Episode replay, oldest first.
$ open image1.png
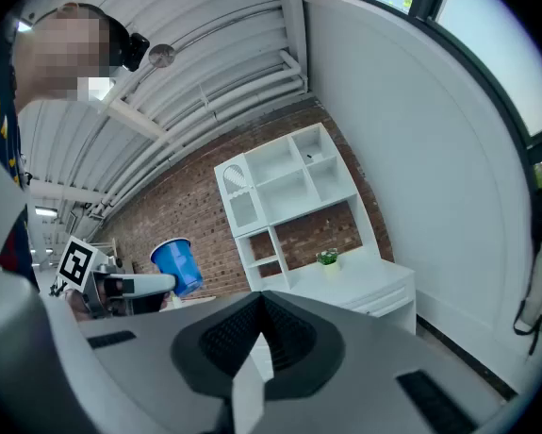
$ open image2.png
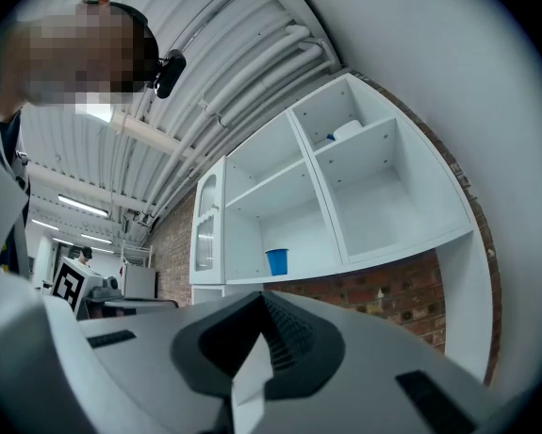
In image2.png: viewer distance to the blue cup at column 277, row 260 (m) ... 0.41
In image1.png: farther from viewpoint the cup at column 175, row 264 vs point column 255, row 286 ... point column 255, row 286
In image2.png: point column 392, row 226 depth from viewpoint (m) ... 0.42
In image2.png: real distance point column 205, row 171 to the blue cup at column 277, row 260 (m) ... 1.70
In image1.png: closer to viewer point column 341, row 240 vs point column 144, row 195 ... point column 341, row 240
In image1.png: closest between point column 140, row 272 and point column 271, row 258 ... point column 271, row 258
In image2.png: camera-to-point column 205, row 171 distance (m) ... 1.69
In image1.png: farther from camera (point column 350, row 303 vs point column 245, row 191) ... point column 245, row 191
